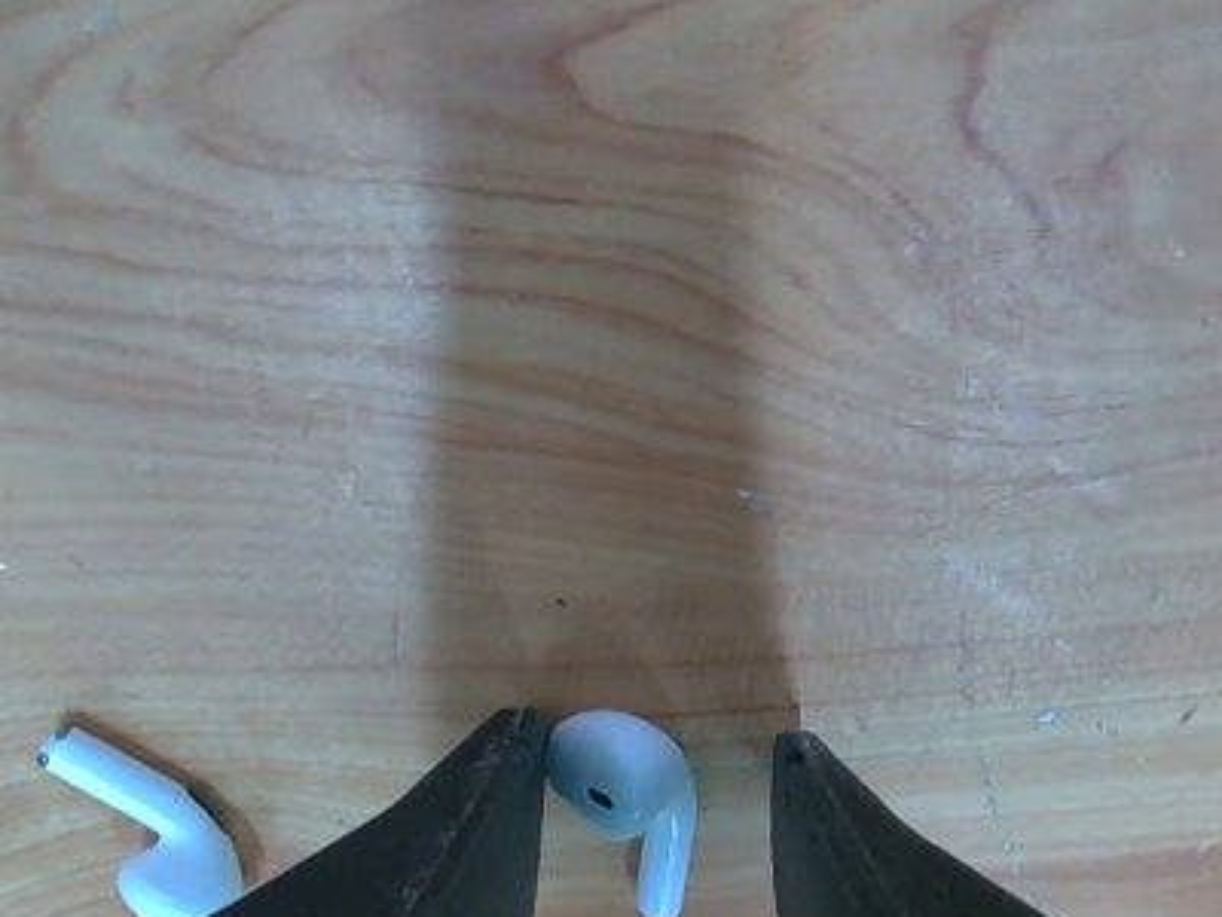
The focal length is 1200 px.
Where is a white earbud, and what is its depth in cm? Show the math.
Location: (618, 768)
Endpoints: (602, 832), (688, 772)
Apparent size = sqrt((688 - 602)**2 + (832 - 772)**2) = 105 px
Real size ~ 1.3 cm
Distance = focal length * real size / apparent size = 1200 * 1.3 / 105 = 14.9 cm
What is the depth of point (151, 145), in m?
0.121
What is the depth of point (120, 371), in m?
0.131
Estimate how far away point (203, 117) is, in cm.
11.9
